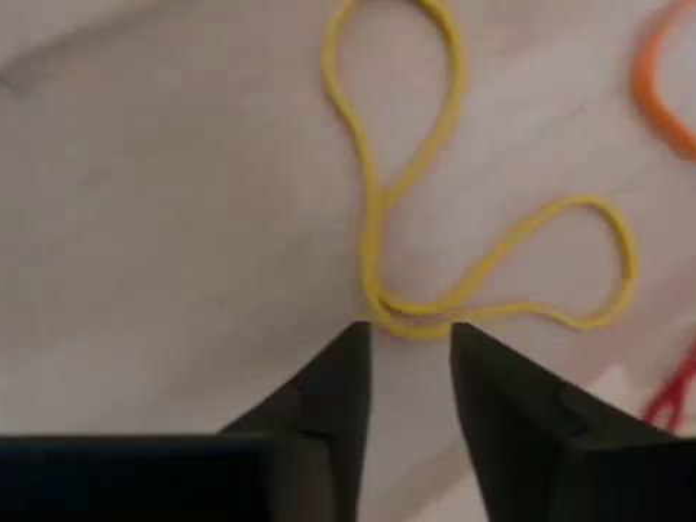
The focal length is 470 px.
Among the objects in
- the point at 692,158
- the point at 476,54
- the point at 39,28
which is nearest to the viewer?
the point at 39,28

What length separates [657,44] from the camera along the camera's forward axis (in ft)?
0.391

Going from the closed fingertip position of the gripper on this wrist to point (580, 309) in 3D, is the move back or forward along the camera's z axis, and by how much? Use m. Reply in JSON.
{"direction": "forward", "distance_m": 0.021}

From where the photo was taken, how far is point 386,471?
122 mm

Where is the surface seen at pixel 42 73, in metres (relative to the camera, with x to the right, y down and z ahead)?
(-0.055, -0.034, 0.087)

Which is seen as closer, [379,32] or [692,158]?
[379,32]

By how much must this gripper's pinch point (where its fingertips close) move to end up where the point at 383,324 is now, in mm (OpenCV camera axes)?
(-7, -5, 5)

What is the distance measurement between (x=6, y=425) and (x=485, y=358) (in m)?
0.095

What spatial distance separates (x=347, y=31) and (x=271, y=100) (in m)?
0.022

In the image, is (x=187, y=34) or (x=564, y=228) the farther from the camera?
(x=564, y=228)

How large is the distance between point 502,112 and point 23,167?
0.102 m

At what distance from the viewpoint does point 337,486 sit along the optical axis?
63 mm

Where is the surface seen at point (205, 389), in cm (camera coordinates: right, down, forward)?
(-3.2, 2.9, 10.5)

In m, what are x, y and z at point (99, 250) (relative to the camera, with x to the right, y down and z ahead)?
(-0.049, -0.002, 0.095)

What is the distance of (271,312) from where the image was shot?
106mm

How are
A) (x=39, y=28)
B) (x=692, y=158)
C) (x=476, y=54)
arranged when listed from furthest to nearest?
(x=692, y=158) > (x=476, y=54) > (x=39, y=28)

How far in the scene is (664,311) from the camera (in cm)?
13.8

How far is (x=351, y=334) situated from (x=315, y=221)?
0.026 meters

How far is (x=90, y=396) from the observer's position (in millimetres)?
99

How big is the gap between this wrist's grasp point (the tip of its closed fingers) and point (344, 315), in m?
0.018

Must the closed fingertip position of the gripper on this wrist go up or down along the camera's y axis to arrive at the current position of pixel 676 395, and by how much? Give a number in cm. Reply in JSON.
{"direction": "down", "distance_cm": 2.3}

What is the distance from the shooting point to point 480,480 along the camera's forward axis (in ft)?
0.279

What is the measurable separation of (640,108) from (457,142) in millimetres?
55

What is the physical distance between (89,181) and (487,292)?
9.3 centimetres

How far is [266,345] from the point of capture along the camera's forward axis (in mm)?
107

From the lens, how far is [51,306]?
0.310 feet

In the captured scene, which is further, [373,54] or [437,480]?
[437,480]
